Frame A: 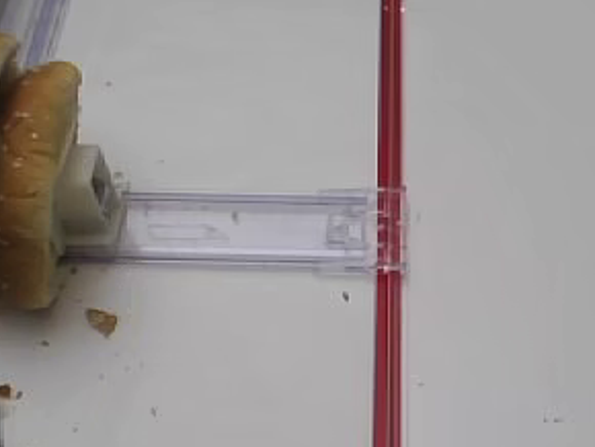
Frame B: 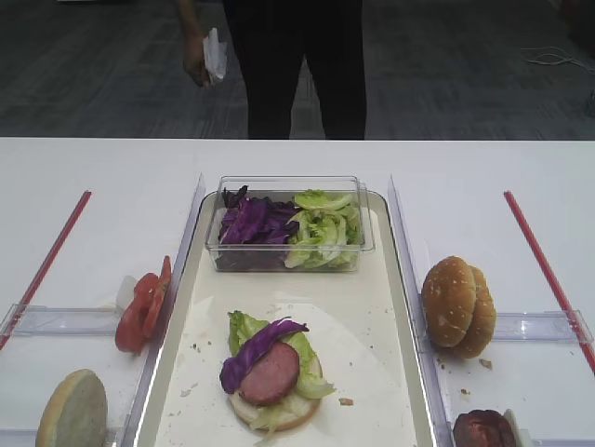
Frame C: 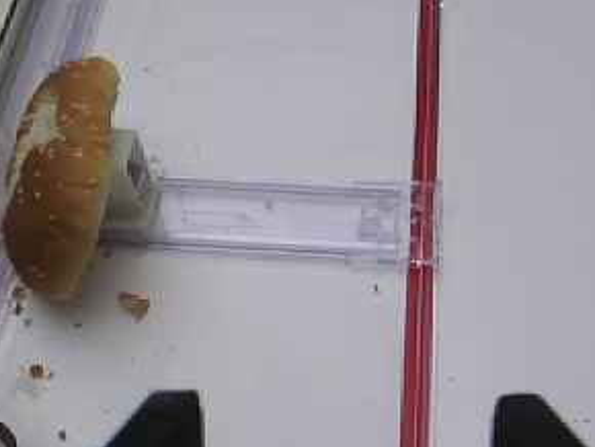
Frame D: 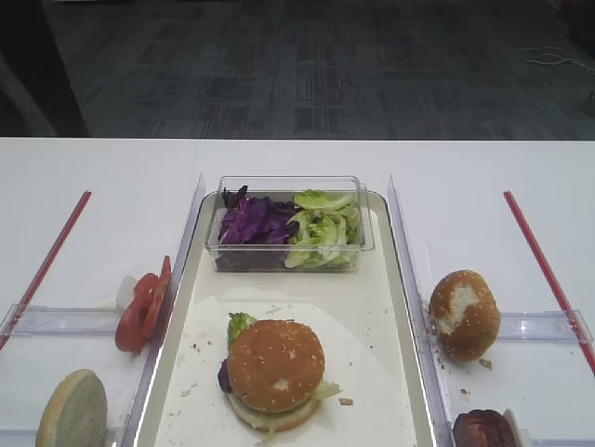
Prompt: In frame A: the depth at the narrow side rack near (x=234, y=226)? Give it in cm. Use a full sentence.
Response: The depth of the narrow side rack near (x=234, y=226) is 41.1 cm.

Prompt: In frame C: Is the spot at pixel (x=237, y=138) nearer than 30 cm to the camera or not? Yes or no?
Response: no

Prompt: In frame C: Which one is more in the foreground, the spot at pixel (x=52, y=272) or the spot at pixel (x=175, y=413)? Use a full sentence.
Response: Measured from the camera, the closer of the spot at pixel (x=52, y=272) and the spot at pixel (x=175, y=413) is the spot at pixel (x=175, y=413).

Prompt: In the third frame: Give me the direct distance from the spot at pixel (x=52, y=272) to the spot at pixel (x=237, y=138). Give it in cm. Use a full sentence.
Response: As the crow flies, the spot at pixel (x=52, y=272) to the spot at pixel (x=237, y=138) is 11.1 cm.

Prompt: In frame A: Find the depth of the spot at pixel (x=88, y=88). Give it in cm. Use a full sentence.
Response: The spot at pixel (x=88, y=88) has a depth from the camera of 45.9 cm.

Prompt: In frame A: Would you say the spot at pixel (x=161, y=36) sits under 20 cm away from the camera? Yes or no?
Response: no

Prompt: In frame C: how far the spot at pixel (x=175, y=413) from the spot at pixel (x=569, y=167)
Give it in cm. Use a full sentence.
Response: The actual distance between the spot at pixel (x=175, y=413) and the spot at pixel (x=569, y=167) is close to 33.6 cm.

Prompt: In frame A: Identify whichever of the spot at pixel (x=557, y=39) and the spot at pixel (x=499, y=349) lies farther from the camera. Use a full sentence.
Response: Between the spot at pixel (x=499, y=349) and the spot at pixel (x=557, y=39), the one that lies farther from the camera is the spot at pixel (x=557, y=39).

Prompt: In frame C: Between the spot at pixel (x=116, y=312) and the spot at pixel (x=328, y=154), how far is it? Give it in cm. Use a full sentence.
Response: A straight line from the spot at pixel (x=328, y=154) to the spot at pixel (x=116, y=312) would be 11.1 cm long.

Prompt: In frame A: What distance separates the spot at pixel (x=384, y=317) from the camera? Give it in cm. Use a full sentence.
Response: Along the camera's viewing axis, the spot at pixel (x=384, y=317) is 38.4 cm out.

